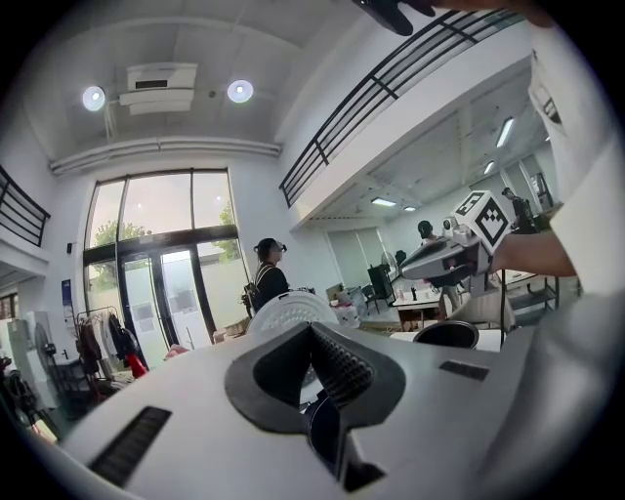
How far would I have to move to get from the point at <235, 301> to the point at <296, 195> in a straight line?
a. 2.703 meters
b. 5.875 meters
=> a
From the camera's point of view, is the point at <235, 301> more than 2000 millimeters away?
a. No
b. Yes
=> b
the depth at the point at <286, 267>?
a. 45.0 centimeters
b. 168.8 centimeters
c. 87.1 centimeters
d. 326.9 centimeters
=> d
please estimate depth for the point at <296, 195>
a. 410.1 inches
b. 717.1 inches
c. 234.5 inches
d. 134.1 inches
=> d
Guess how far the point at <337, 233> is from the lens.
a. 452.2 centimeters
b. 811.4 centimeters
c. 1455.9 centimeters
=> a
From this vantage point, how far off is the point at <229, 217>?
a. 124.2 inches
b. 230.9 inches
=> a
